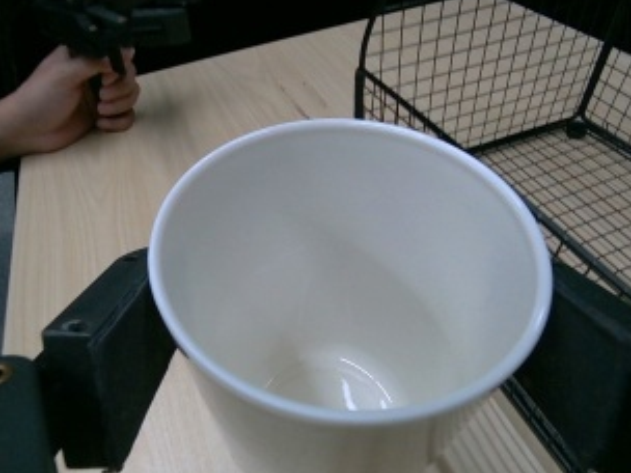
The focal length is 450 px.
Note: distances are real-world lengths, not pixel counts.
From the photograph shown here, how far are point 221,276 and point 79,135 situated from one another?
0.392 m

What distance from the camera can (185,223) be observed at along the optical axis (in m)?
0.084

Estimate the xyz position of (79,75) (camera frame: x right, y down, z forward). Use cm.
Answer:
(-19.9, -13.6, 36.7)

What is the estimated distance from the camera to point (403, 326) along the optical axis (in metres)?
0.121

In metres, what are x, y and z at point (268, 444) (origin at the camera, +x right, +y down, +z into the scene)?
(-0.007, 0.031, 0.066)

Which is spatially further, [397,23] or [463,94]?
[397,23]

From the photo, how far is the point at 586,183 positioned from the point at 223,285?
32.3 cm

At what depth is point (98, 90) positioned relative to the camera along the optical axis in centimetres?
39.5

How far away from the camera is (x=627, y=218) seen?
0.309 metres

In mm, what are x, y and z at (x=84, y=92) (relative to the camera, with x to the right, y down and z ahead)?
(-210, -131, 396)

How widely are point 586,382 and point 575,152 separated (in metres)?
0.344

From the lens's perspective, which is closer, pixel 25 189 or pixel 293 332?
pixel 293 332

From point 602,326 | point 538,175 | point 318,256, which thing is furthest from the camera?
point 538,175

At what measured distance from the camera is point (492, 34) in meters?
0.508

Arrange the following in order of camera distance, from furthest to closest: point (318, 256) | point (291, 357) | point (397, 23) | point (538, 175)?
point (397, 23)
point (538, 175)
point (291, 357)
point (318, 256)

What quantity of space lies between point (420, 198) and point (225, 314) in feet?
0.164

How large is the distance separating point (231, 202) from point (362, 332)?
0.200 feet

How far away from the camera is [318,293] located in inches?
4.82

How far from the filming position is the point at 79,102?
1.292 ft

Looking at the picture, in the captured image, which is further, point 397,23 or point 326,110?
point 397,23

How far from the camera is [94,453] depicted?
0.212 ft

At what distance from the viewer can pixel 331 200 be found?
0.102m

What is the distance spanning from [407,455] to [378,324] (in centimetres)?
6.1
